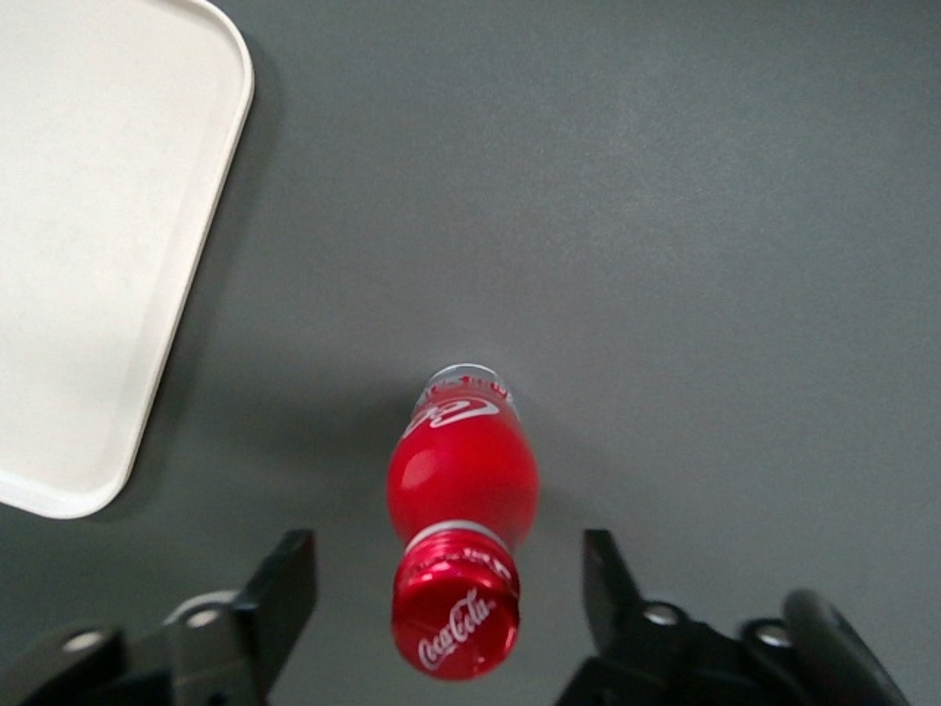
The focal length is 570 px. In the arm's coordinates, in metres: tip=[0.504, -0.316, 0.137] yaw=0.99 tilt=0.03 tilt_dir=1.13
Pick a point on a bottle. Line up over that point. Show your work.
Bottle: at (460, 474)
Spot straight below the gripper: (441, 548)
Error right in the picture ≈ 0.006 m
Error up in the picture ≈ 0.024 m
Picture right, in the arm's axes = (cos(yaw), sin(yaw)) = (cos(0.99), sin(0.99)) = (0.549, 0.836)
Picture up, in the arm's axes = (-sin(yaw), cos(yaw)) = (-0.836, 0.549)
Move = error right × picture right + error up × picture up = 0.006 × (0.549, 0.836) + 0.024 × (-0.836, 0.549) = (-0.017, 0.018) m
Target = tip + move = (0.504, -0.316) + (-0.017, 0.018) = (0.487, -0.298) m
Distance to move = √((-0.017)² + 0.018²) = 0.025 m
Lined up already (within 0.02 m)? 0.025 ≥ 0.02, so no
